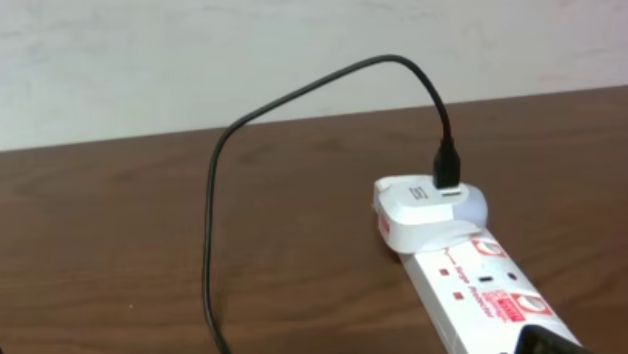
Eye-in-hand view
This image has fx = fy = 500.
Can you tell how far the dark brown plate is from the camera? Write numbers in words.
dark brown plate not visible
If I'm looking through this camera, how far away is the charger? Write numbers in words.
fourteen inches
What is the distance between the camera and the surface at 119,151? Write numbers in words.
twenty-two inches
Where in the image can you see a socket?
481,293
